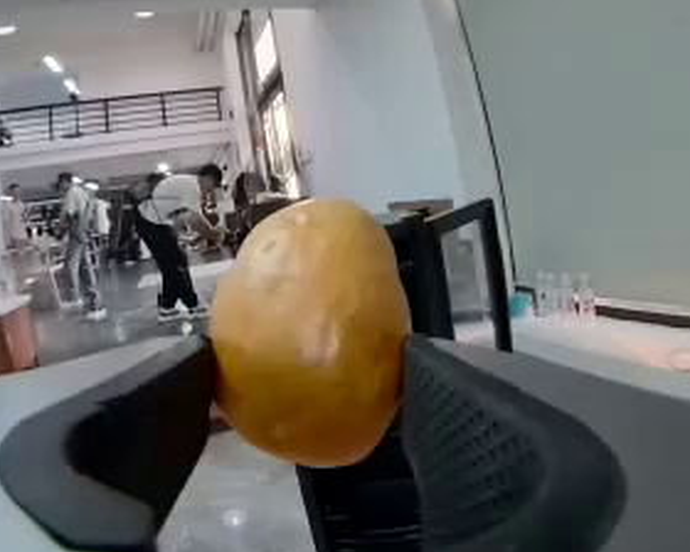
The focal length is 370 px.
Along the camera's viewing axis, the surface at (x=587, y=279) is 159 centimeters out.
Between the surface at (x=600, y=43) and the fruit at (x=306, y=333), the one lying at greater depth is the surface at (x=600, y=43).
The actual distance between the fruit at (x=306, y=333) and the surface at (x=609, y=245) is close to 175 centimeters.
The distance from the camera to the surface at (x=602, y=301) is 155 centimeters.
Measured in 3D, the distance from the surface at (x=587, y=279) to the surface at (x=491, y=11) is 136 centimeters.
